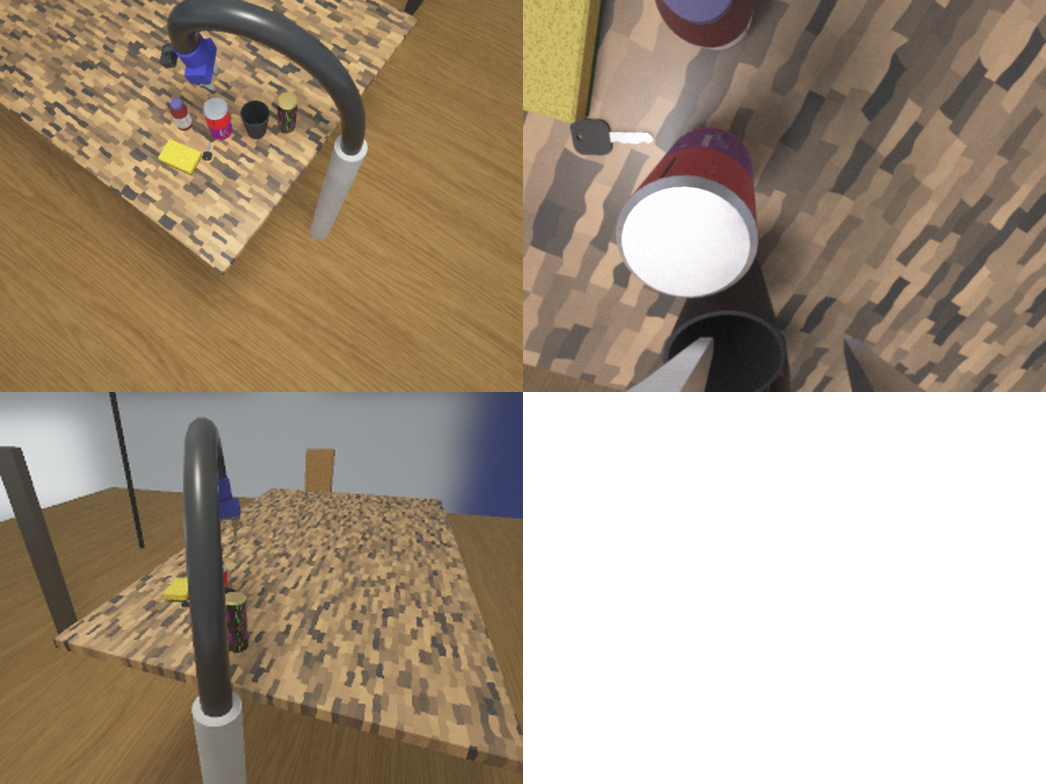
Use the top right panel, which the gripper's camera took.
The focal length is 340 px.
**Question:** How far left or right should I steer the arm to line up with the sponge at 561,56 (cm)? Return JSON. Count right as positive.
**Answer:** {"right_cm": -13}

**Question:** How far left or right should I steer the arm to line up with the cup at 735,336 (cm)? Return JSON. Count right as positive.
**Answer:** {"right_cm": -4}

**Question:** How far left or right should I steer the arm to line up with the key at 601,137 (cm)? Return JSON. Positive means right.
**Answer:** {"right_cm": -13}

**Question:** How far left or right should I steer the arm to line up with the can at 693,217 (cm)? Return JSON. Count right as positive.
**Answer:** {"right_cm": -4}

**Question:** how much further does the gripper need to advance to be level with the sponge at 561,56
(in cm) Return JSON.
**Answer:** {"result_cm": 12}

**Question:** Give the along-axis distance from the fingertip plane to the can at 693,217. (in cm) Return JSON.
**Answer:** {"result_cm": 5}

